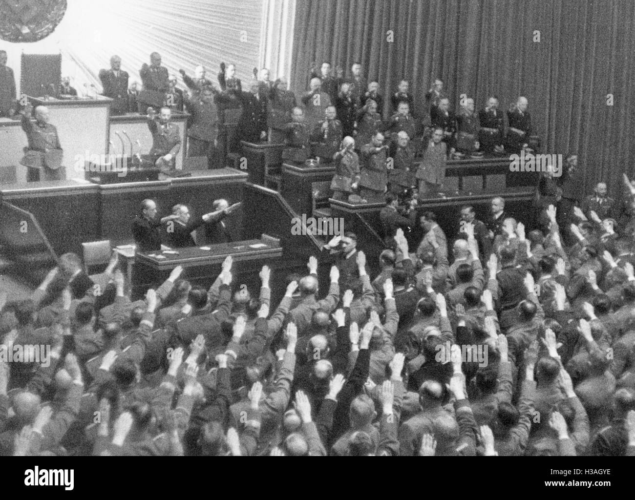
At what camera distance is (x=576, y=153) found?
44.6 ft

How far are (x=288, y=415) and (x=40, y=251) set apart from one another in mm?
4415

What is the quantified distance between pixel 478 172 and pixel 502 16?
2.92 m

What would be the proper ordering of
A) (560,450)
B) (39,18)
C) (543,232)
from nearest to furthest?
1. (560,450)
2. (543,232)
3. (39,18)

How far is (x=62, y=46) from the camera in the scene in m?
13.9

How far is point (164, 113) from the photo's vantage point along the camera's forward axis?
10641mm

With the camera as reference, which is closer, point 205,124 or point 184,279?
point 184,279

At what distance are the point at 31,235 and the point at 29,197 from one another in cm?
45

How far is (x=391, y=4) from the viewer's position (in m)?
14.9

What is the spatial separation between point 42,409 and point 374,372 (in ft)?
7.08

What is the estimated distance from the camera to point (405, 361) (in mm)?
6777

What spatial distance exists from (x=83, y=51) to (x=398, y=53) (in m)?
4.50

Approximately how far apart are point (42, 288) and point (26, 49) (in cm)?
737

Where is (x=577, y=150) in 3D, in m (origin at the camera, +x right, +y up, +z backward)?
(3.49, 1.34, -13.66)

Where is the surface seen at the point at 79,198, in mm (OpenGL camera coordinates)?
(-2226, 478, -9516)

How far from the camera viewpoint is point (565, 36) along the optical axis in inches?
534

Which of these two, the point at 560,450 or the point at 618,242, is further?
the point at 618,242

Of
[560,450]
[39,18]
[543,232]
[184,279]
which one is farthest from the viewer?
[39,18]

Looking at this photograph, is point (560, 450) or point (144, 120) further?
point (144, 120)

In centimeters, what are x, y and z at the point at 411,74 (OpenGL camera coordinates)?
(136, 255, -1477)

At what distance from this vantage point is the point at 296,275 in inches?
353

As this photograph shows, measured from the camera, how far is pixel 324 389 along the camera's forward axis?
5797 mm

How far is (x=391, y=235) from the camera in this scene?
1044 centimetres
